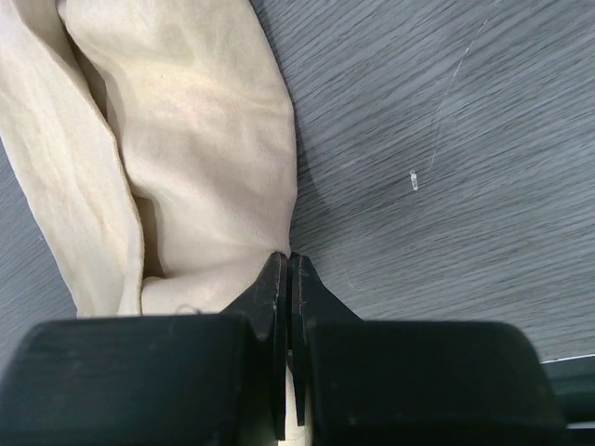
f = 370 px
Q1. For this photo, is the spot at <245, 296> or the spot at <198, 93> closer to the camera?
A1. I'd say the spot at <245, 296>.

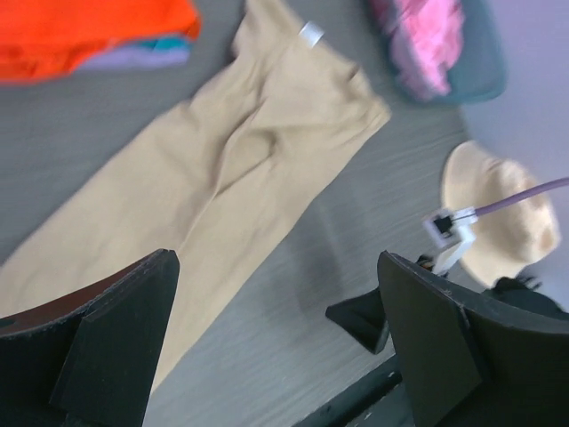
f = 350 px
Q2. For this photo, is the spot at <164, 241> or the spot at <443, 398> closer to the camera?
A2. I'd say the spot at <443, 398>.

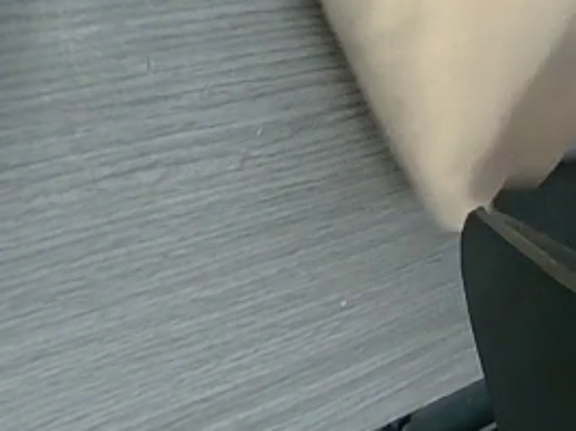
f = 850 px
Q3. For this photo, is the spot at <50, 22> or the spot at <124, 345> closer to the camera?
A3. I'd say the spot at <50, 22>.

